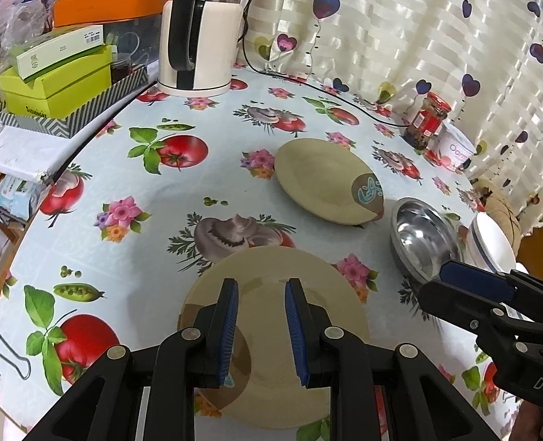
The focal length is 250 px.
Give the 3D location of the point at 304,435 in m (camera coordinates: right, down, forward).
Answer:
(0.029, 0.170, 0.140)

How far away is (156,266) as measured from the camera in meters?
0.199

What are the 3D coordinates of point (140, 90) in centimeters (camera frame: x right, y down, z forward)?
(-25.5, -25.9, 39.0)

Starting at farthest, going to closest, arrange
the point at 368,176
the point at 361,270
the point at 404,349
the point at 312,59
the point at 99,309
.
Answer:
the point at 312,59 → the point at 368,176 → the point at 361,270 → the point at 99,309 → the point at 404,349

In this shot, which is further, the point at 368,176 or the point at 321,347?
the point at 368,176

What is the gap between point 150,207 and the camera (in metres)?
0.231

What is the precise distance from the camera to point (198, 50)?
315 mm

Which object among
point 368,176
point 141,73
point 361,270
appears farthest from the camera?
point 141,73

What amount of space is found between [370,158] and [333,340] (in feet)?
1.233

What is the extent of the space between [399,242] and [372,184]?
0.110 meters

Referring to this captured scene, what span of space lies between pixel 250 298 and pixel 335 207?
0.147 m

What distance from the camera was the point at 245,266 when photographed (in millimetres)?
201

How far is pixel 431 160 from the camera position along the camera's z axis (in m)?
0.485

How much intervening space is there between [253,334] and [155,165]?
21.5cm

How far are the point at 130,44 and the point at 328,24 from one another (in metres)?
0.428

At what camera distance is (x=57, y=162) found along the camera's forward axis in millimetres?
240

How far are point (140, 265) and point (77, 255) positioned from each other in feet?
0.224

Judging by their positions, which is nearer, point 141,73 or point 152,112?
point 152,112

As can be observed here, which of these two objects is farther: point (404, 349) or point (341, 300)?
point (341, 300)

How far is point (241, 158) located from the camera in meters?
0.306

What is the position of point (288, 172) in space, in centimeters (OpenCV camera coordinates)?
(2.0, -5.7, 29.0)

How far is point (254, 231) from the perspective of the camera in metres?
0.246

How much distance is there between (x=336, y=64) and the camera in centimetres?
49.5
